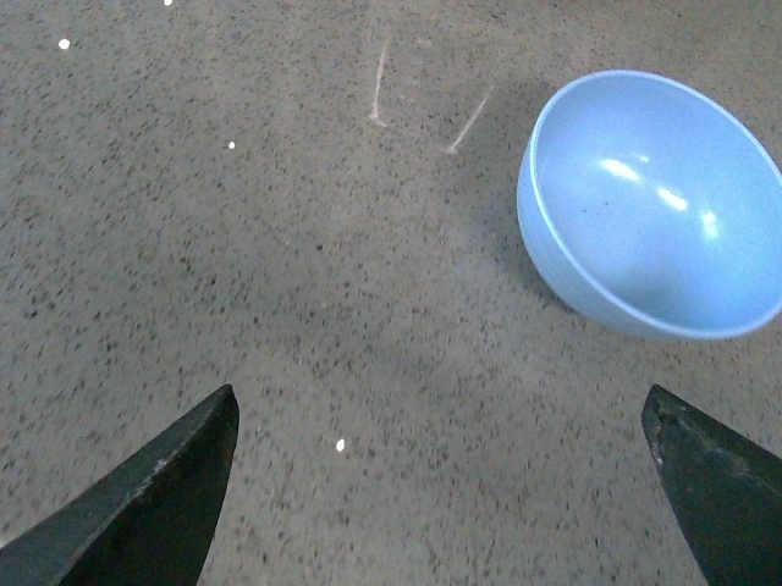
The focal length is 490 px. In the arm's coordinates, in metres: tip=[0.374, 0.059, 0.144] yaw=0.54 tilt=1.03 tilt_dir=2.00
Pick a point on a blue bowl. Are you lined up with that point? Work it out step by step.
Blue bowl: at (650, 202)
Going straight down, the gripper lands at: (354, 480)
Error right in the image ≈ 0.158 m
Error up in the image ≈ 0.153 m
Image right, in the arm's axes = (cos(yaw), sin(yaw)) = (cos(0.54), sin(0.54)) = (0.858, 0.514)
Image up, in the arm's axes = (-sin(yaw), cos(yaw)) = (-0.514, 0.858)
Move = error right · image right + error up · image up = 0.158 · (0.858, 0.514) + 0.153 · (-0.514, 0.858) = (0.057, 0.212) m
Goal = tip + move = (0.374, 0.059) + (0.057, 0.212) = (0.431, 0.271) m
Length of the move = √(0.057² + 0.212²) = 0.220 m
Lined up (within 0.02 m)? 0.220 ≥ 0.02, so no
